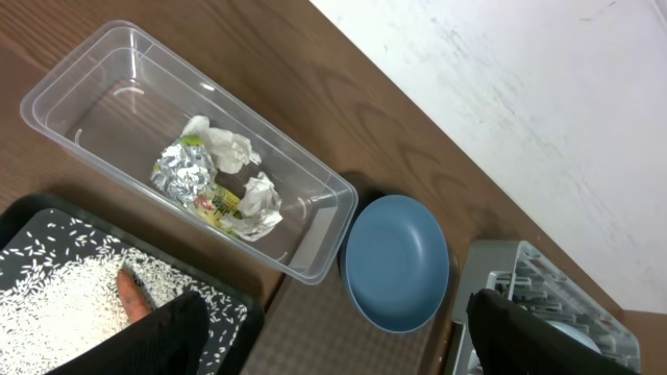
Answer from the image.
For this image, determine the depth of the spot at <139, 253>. The camera is 0.374 metres from the spot at <139, 253>.
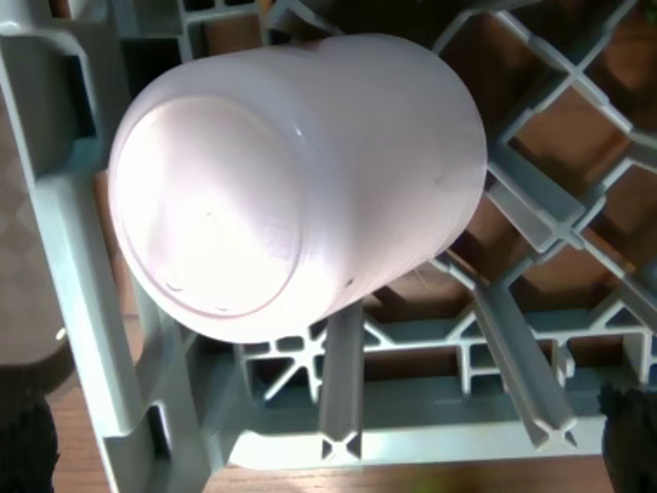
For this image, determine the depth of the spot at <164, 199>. The camera is 0.107 metres from the spot at <164, 199>.
